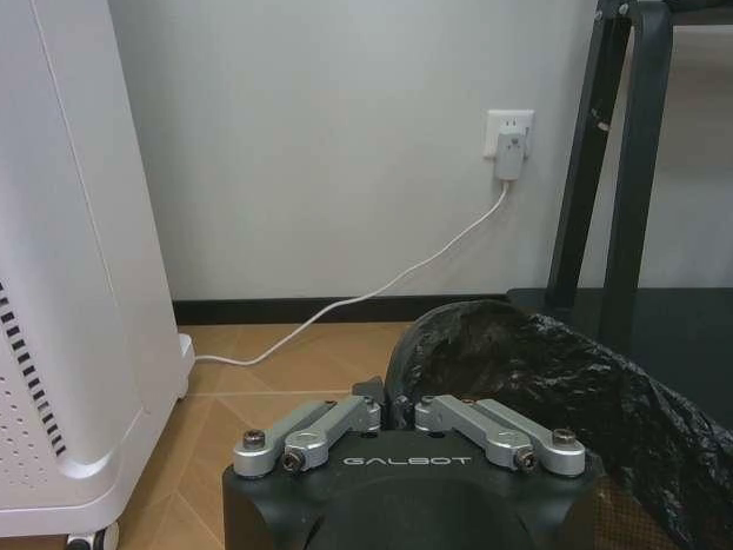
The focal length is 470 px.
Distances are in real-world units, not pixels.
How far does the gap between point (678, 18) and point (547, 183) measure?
0.330 meters

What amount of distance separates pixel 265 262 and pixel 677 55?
32.85 inches

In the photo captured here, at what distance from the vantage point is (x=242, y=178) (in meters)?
0.876

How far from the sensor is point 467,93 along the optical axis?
0.820 m

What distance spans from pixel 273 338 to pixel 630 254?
0.658 meters

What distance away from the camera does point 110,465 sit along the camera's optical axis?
1.608 ft

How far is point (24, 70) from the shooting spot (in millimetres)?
382

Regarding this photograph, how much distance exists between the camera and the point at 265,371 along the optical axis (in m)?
0.849

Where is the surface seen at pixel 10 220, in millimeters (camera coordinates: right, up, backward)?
(-283, 43, -367)

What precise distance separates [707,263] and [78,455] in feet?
3.768

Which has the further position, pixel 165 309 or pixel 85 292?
pixel 165 309

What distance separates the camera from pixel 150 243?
24.57 inches

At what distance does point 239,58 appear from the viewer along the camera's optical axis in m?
0.789

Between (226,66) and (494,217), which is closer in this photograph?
(226,66)

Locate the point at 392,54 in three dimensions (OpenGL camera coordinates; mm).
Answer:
(45, 374, -792)

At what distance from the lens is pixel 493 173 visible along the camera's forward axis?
0.880 m
